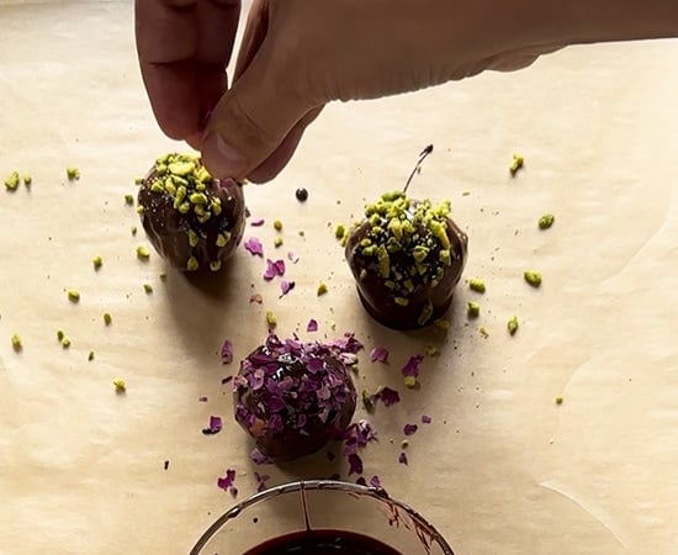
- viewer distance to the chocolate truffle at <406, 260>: 45.1cm
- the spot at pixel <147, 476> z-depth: 44.6cm
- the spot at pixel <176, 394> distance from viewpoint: 45.8cm
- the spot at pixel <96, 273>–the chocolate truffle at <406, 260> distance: 8.8cm
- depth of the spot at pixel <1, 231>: 48.6cm
